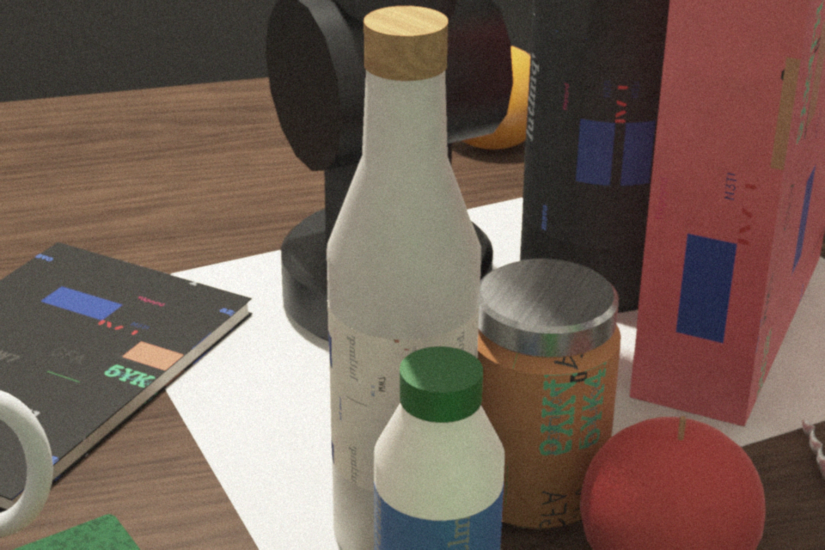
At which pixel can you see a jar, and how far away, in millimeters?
(547, 381), 591 millimeters

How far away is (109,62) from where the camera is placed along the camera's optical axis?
342.3 cm

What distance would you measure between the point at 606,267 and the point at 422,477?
0.285 meters

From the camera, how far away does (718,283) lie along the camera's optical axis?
0.673 m

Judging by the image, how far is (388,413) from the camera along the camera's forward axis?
0.573 meters

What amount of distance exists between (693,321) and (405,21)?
0.794 feet

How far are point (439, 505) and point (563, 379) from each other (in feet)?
0.302

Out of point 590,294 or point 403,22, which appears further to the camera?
point 590,294

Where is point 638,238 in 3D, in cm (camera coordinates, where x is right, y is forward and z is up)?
(11.9, 77.2, 1.9)

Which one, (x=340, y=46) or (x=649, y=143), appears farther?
(x=649, y=143)

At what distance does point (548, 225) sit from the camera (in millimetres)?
782

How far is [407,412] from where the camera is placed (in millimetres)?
524

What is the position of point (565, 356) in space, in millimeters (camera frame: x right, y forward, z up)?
(61, 588, -33)

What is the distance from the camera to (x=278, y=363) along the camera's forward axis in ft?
2.454

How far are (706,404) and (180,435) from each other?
0.253 meters

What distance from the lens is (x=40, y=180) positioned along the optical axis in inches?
36.45

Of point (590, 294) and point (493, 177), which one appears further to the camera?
point (493, 177)

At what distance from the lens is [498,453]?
53.7 centimetres
